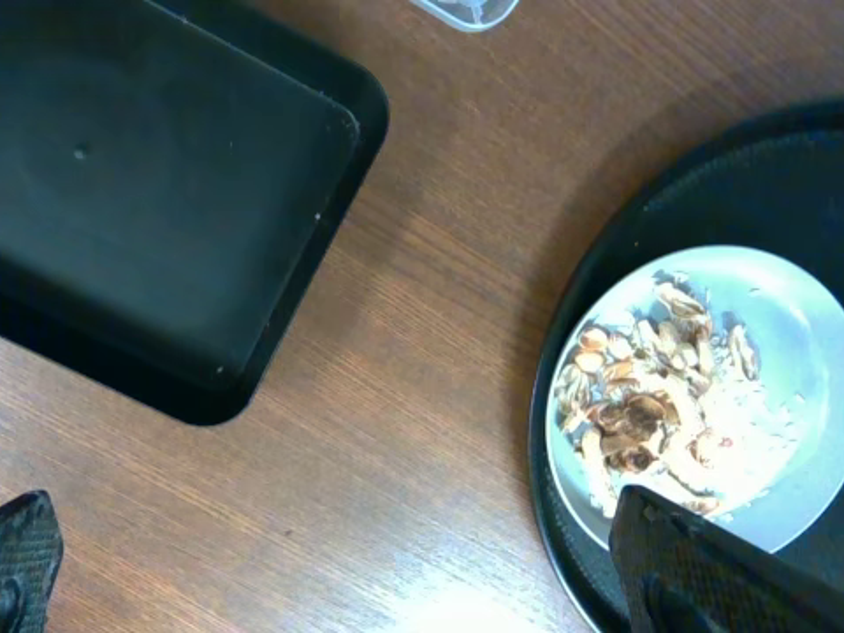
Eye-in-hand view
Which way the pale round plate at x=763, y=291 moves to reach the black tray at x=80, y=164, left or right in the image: left.
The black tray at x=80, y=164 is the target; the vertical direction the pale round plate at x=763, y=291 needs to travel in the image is up.
